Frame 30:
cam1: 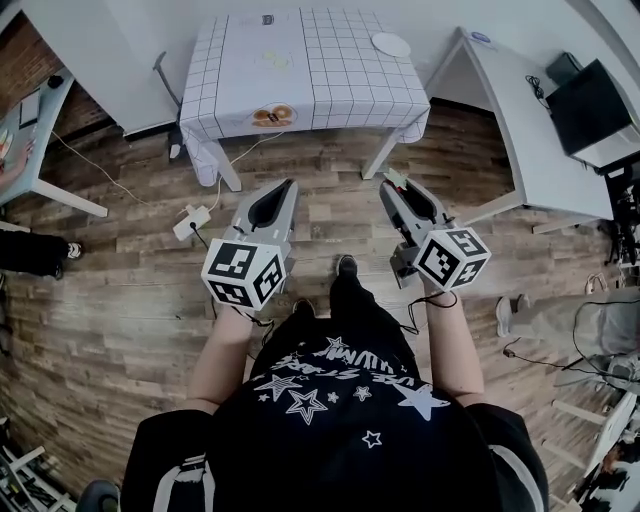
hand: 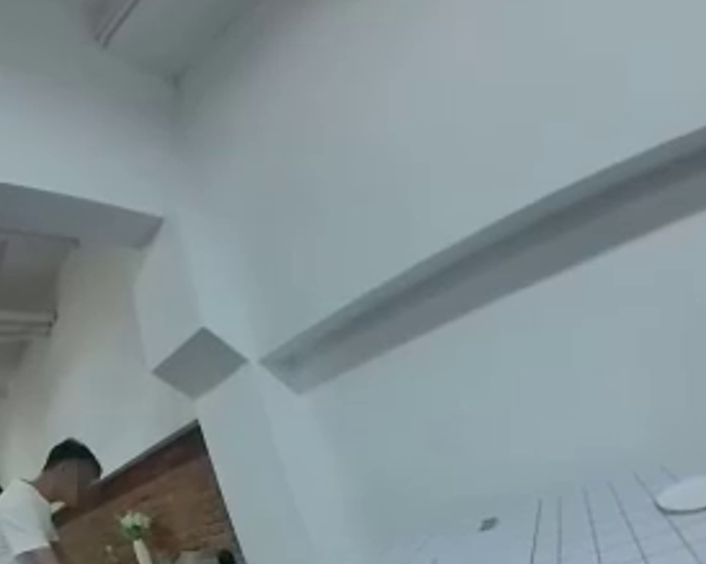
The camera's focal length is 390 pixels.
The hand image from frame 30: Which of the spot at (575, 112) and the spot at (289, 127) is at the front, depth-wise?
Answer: The spot at (575, 112).
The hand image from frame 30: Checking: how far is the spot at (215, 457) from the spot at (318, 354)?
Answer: 0.58 m.
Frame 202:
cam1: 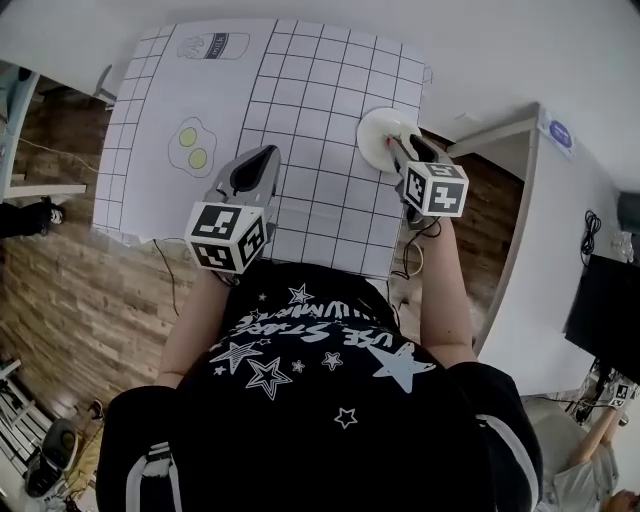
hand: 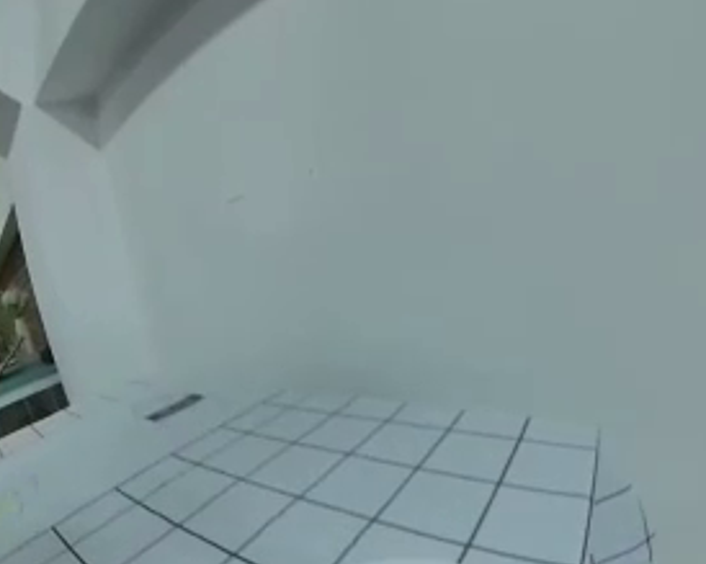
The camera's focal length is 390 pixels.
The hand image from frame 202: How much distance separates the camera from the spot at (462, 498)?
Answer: 0.24 m.
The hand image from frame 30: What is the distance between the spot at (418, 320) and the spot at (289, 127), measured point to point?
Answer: 0.85 m.
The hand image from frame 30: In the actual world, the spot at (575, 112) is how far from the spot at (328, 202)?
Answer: 0.75 m.
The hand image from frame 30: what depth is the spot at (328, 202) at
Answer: 1.29 m.
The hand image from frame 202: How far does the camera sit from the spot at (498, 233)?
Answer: 0.41 m.
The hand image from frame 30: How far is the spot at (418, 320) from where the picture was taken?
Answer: 1.21 m.
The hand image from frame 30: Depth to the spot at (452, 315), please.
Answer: 1.16 m.
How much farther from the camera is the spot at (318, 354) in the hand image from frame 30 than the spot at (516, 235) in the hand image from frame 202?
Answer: 0.99 m.
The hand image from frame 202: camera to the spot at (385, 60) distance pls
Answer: 0.46 m.
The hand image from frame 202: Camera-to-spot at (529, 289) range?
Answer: 0.40 m.
